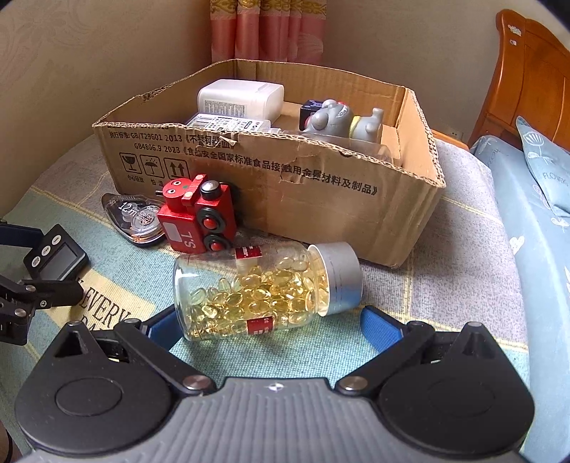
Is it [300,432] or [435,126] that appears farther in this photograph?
[435,126]

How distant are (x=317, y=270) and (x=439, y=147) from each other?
323 millimetres

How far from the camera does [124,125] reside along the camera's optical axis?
0.500 feet

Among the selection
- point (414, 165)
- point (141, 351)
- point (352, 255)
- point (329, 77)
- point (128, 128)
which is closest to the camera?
point (141, 351)

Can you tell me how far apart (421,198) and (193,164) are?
0.14 metres

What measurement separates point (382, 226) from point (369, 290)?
0.153ft

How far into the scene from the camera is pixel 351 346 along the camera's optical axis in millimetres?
143

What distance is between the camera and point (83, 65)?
25.1 cm

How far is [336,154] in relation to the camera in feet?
0.41

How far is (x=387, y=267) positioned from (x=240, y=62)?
33.2 cm

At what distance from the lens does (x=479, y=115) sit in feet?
2.51

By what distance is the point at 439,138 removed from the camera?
1.109 feet

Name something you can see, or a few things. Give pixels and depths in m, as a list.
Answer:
- box (285, 185): 0.150 m

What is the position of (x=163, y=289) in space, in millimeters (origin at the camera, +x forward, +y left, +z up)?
(161, 73, -30)

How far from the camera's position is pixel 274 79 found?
321 mm

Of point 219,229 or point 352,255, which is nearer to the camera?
point 352,255

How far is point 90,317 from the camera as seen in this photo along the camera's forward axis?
0.14 metres

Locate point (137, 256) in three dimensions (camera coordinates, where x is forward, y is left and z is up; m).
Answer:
(0.177, 0.101, -0.009)
